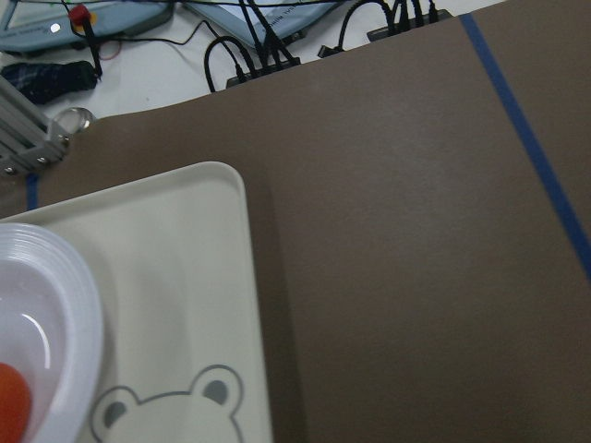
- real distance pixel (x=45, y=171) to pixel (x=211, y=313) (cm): 22
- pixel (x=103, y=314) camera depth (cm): 31
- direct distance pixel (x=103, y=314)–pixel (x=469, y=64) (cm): 34
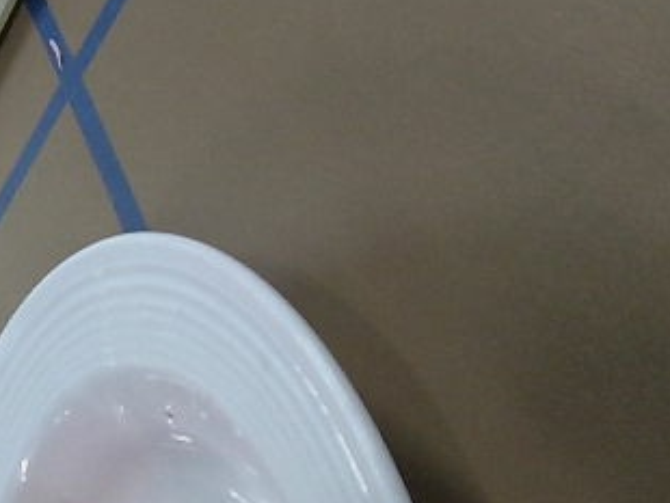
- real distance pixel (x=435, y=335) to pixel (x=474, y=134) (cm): 4
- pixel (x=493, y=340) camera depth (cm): 20
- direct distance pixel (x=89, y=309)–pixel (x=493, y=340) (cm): 9
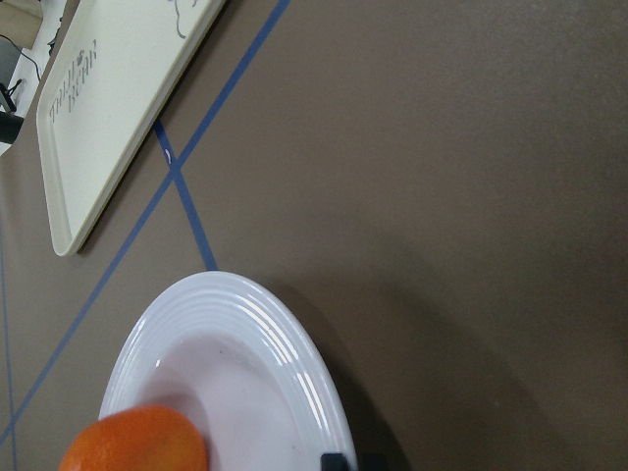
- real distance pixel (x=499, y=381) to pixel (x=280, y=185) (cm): 15
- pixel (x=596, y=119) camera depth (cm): 15
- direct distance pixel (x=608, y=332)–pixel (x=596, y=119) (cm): 7
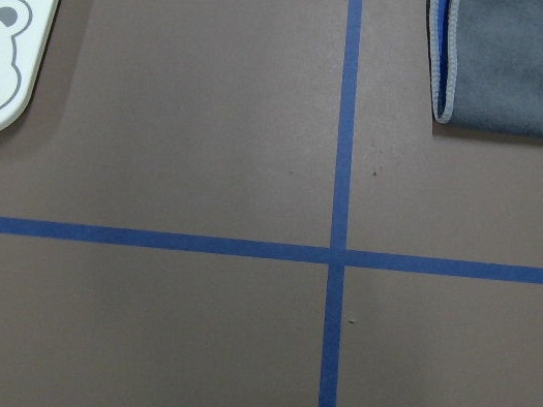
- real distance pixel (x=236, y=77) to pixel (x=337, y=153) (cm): 9
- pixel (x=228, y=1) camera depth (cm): 34
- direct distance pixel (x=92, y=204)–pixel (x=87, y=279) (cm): 5
